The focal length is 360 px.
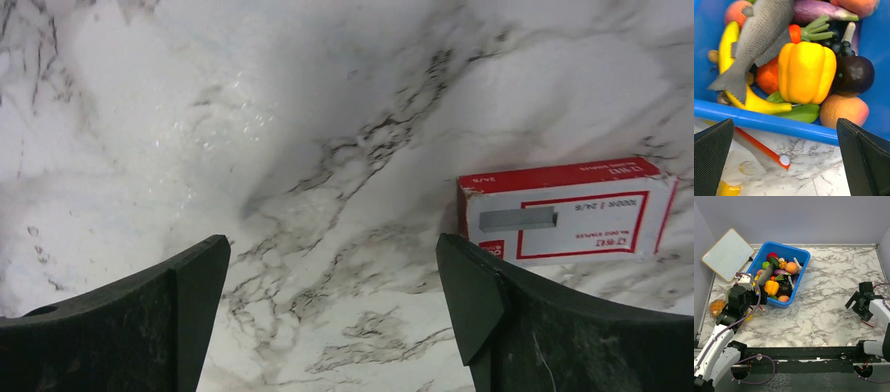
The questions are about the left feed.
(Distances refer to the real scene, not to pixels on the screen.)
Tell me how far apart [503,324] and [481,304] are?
0.014 m

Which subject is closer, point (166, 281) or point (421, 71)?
point (166, 281)

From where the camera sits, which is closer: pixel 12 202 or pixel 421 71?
pixel 421 71

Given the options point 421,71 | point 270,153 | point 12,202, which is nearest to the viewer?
point 421,71

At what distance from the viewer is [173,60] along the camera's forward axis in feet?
0.422

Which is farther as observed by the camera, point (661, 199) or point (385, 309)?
point (385, 309)

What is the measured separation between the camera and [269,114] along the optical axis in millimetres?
136

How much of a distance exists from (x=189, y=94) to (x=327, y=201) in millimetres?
68

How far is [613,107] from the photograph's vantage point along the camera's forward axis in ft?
0.406

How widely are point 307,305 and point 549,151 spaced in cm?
13.3

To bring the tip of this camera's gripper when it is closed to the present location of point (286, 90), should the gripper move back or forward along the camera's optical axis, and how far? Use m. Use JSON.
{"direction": "back", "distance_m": 0.019}

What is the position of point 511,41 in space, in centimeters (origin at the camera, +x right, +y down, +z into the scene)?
(5.4, -5.2, 11.7)

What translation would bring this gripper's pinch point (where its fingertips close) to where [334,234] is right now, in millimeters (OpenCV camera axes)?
(0, -2, 11)

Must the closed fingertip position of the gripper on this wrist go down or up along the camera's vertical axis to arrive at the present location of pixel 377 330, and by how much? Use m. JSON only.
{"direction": "down", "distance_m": 0.052}

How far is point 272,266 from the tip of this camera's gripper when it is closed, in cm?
4.1

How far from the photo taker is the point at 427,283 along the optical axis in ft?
0.558

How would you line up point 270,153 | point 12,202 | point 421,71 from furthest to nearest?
point 12,202 → point 270,153 → point 421,71

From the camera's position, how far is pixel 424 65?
12.3cm

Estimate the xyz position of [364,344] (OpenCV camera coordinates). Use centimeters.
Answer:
(0.8, 8.1, 19.5)

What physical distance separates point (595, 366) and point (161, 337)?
0.324 feet

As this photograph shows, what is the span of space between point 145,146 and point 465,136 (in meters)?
0.129

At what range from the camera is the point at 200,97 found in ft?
0.441

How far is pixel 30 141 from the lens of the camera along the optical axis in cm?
15.0

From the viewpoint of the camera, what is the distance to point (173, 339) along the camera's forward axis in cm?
10.0

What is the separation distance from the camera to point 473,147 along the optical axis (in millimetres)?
135

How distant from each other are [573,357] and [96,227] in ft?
0.640

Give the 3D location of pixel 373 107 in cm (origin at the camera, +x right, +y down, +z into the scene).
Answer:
(0.9, -3.4, 13.1)
